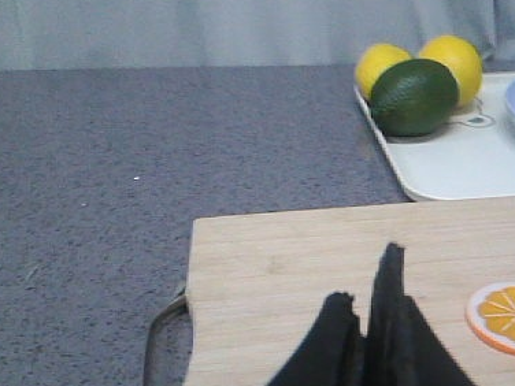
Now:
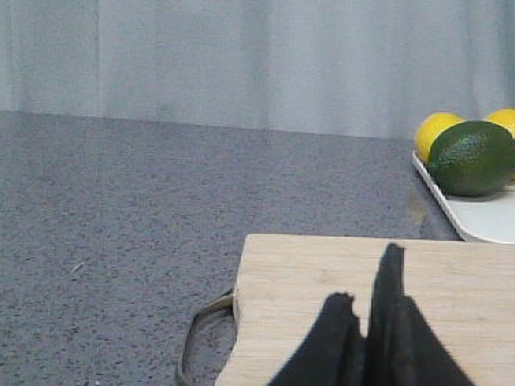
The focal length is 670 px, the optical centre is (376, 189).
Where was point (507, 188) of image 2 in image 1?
[450, 120]
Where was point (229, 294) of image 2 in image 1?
[182, 295]
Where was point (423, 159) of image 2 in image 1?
[366, 99]
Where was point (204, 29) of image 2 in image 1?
out of view
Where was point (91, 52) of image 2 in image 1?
[7, 0]
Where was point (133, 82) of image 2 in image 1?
[58, 28]
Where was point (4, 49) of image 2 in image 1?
out of view
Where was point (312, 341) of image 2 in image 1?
on the gripper
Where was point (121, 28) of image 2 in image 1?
out of view
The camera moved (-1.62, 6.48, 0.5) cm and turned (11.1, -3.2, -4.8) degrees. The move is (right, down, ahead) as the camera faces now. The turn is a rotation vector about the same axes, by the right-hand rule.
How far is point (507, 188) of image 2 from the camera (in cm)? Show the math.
Match in image 1: (450, 120)
Lens distortion: small
Corrected for the turn = (450, 120) rotated by (-11.1, 3.2, 4.8) degrees = (488, 258)
Shift in y = 258 − 188 = 70 px
Pixels from centre = 258 − 189 = 69 px
Depth = (focal length × move down − pixels from centre × move ahead) ÷ shift = (670 × 6.48 − 69 × 0.5) ÷ 70 = (4341.6 − 34.5) ÷ 70 = 4307.1 ÷ 70 = 61.5 cm
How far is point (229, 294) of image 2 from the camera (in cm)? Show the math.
Match in image 1: (182, 295)
Lens distortion: small
Corrected for the turn = (182, 295) rotated by (-11.1, 3.2, 4.8) degrees = (200, 415)
Shift in y = 415 − 294 = 121 px
Pixels from centre = 415 − 189 = 226 px
Depth = (focal length × move down − pixels from centre × move ahead) ÷ shift = (670 × 6.48 − 226 × 0.5) ÷ 121 = (4341.6 − 113) ÷ 121 = 4228.6 ÷ 121 = 34.9 cm
